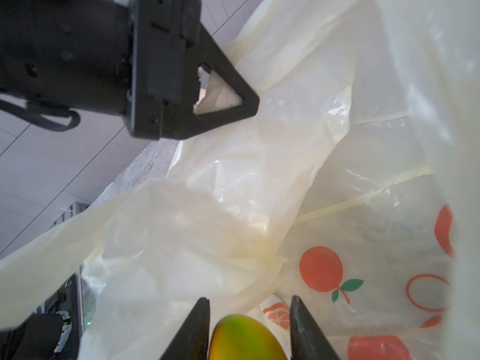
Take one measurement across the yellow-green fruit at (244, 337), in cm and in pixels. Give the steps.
Physical size ≈ 2.4 cm
Edges: (212, 337), (274, 337)
Size in pixels = 274 - 212 = 62 px
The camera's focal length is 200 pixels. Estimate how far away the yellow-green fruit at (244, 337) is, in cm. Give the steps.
Distance from the camera = focal length * physical size / size in pixels = 200 * 2.4 / 62 = 7.7 cm
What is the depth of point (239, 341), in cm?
7.3
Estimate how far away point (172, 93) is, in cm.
11.9
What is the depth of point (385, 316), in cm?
18.4
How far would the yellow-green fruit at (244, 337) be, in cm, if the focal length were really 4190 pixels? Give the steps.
Distance from the camera = focal length * physical size / size in pixels = 4190 * 2.4 / 62 = 162.2 cm
